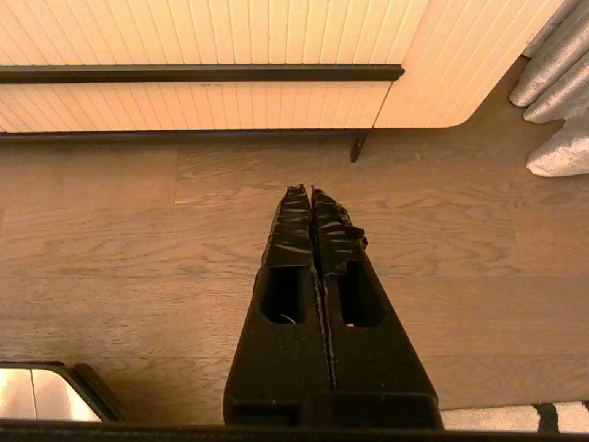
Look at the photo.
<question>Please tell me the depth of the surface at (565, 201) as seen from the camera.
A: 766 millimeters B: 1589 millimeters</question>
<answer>A</answer>
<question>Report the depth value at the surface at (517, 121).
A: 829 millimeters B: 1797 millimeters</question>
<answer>A</answer>
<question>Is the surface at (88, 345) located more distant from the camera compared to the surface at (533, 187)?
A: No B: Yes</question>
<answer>A</answer>
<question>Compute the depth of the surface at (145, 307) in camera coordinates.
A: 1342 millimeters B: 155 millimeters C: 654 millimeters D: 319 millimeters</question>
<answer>C</answer>
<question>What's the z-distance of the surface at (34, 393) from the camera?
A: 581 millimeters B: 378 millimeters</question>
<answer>B</answer>
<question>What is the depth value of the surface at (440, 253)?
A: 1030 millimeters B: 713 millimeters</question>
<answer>B</answer>
